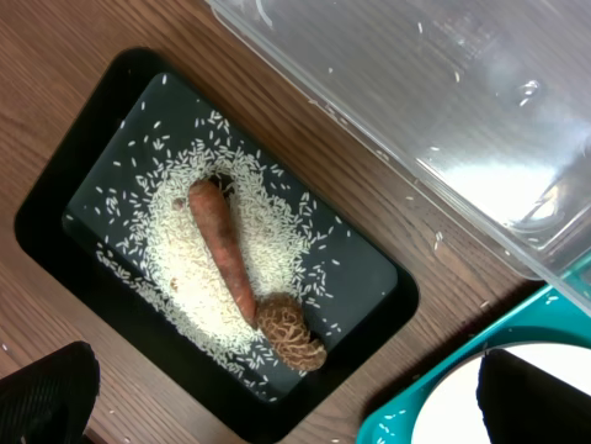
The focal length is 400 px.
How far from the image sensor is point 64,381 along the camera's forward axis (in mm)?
81

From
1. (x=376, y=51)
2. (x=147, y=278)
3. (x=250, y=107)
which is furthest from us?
(x=147, y=278)

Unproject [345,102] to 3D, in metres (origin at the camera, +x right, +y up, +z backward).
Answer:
(0.036, 0.086, -0.291)

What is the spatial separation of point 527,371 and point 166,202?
0.948 feet

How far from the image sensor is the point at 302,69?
0.29 meters

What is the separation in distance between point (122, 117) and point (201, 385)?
226mm

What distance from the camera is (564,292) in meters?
0.20

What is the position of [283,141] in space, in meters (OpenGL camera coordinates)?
(-0.009, 0.061, -0.305)

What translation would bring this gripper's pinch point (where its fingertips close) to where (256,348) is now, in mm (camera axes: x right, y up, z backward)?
(-30, -72, -242)

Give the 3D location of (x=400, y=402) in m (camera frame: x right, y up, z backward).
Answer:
(0.085, -0.146, -0.323)

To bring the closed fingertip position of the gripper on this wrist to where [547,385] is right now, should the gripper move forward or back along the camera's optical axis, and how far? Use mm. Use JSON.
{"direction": "back", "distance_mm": 21}

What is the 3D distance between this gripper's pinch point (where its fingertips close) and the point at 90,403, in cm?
4.7

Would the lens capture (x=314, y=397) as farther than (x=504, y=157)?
Yes

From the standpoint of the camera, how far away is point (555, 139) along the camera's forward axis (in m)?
0.28

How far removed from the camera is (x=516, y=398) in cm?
8.1

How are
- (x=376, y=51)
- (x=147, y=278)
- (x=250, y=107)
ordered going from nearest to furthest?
(x=376, y=51) < (x=250, y=107) < (x=147, y=278)

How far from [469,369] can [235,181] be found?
0.751 ft

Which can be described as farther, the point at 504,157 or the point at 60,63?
the point at 60,63

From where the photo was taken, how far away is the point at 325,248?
313mm

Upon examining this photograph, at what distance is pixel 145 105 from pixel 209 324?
18.5 cm

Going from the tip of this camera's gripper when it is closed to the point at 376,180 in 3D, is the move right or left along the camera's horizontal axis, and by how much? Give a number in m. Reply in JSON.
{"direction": "right", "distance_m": 0.063}

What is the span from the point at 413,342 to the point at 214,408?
0.17 m

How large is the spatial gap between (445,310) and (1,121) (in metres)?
0.40

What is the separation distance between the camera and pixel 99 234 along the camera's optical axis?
1.106 ft

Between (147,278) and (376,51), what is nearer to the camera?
(376,51)

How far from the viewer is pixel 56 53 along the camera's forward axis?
1.035 feet

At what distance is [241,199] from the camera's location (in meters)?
0.31
